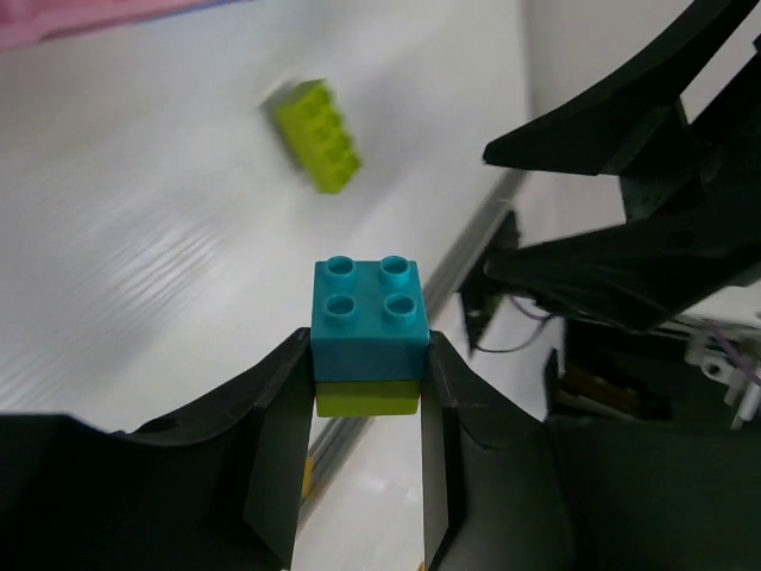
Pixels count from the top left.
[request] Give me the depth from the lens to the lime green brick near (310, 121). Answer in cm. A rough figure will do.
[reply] ~28 centimeters.
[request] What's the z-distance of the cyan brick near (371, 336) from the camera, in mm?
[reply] ~122 millimeters.
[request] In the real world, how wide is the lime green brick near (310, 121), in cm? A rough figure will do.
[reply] ~4 centimeters.
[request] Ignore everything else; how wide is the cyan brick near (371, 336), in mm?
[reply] ~31 millimeters.
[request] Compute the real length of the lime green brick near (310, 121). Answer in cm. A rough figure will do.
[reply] ~7 centimeters.
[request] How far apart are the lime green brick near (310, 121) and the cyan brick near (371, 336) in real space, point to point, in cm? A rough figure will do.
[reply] ~20 centimeters.
